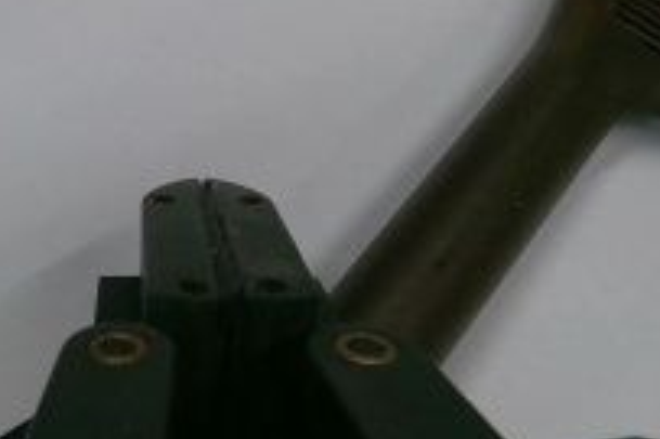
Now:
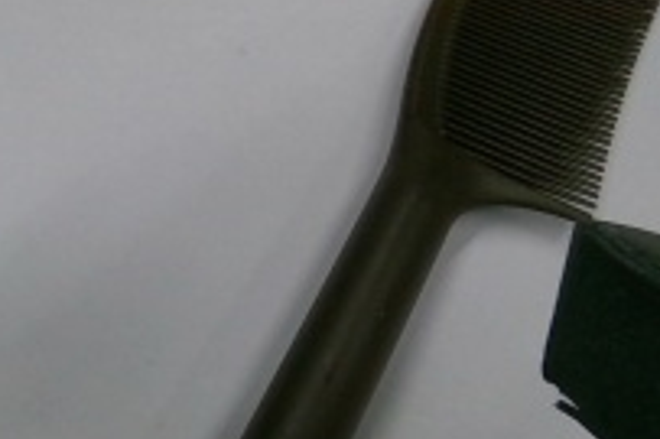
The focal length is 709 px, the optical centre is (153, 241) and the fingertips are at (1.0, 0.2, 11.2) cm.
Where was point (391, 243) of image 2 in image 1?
[538, 133]
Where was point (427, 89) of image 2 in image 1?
out of view
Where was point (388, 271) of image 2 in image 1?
[530, 166]
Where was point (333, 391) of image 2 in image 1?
[443, 282]
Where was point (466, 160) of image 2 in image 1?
[644, 54]
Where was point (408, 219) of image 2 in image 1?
[558, 108]
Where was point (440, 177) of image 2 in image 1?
[606, 67]
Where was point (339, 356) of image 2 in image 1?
[456, 243]
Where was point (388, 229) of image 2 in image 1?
[537, 115]
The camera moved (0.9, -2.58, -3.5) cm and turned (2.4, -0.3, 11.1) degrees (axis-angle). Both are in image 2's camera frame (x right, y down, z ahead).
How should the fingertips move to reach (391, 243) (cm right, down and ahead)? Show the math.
Match in image 1: (538, 133)
Lens distortion: small
With the camera's turn undone = (538, 133) rotated by (-2.4, 0.3, -11.1) degrees = (515, 91)
Shift in y = 91 − 243 = -152 px
Pixels from centre = 91 − 241 = -150 px
Depth = (focal length × move down − pixels from centre × move ahead) ÷ shift = (709 × (-2.58) − (-150) × (-3.5)) ÷ (-152) = (-1829.22 − 525) ÷ (-152) = -2354.22 ÷ (-152) = 15.5 cm
Right of the camera = (x − centre x) × depth ÷ focal length = (391 − 153) × 15.5 ÷ 709 = 5.2 cm
Down from the camera = (y − centre y) × depth ÷ focal length = (243 − 241) × 15.5 ÷ 709 = 0.0 cm
Offset = (right, down, depth) − fingertips = (5.2, 0.0, 15.5) − (1.0, 0.2, 11.2) = (4.2, -0.2, 4.3) cm
Between the fingers? no
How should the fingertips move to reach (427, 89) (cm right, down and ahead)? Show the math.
Match in image 1: out of view, so can't triangulate
Depth by eye ≈ 17.0 cm
Right of the camera = (x − centre x) × depth ÷ focal length = (427 − 153) × 17.0 ÷ 709 = 6.6 cm
Down from the camera = (y − centre y) × depth ÷ focal length = (89 − 241) × 17.0 ÷ 709 = -3.6 cm
Offset = (right, down, depth) − fingertips = (6.6, -3.6, 17.0) − (1.0, 0.2, 11.2) = (5.6, -3.8, 5.8) cm
Between the fingers? no
